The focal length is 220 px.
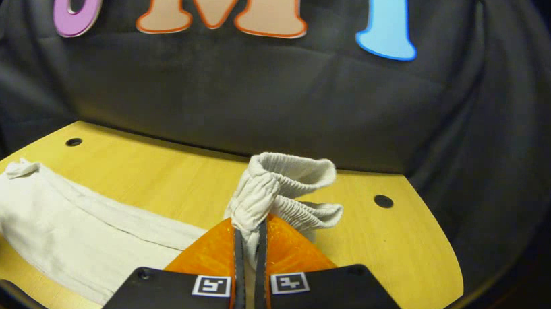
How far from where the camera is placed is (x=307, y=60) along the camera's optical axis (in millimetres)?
456

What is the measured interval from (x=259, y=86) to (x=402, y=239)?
0.577 metres

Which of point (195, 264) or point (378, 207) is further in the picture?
point (378, 207)

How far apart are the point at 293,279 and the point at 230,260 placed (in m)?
0.032

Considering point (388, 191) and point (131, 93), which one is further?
point (388, 191)

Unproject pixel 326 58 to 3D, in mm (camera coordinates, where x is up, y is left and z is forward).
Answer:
(250, -127, 451)

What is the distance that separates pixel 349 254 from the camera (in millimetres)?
394

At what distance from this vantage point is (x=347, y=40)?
1.383 feet

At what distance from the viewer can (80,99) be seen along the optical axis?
1.529 ft

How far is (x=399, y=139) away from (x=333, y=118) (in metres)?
0.265

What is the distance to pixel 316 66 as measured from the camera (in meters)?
0.465

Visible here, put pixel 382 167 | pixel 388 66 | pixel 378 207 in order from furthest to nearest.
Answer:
pixel 382 167
pixel 378 207
pixel 388 66

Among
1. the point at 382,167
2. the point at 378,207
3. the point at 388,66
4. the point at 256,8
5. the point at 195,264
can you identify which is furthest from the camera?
the point at 382,167

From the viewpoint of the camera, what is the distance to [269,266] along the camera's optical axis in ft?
0.287

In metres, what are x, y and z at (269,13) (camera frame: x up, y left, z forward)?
(0.353, 0.003, 0.387)

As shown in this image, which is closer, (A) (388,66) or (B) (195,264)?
(B) (195,264)

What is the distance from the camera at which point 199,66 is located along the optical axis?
46.2cm

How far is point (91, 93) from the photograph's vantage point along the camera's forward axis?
464mm

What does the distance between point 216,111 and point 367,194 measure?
1.704ft

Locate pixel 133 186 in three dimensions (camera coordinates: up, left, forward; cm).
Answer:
(-10.1, 33.8, 43.9)

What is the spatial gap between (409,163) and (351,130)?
0.332 metres

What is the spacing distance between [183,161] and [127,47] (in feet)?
1.323

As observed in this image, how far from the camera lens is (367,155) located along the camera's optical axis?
669 millimetres
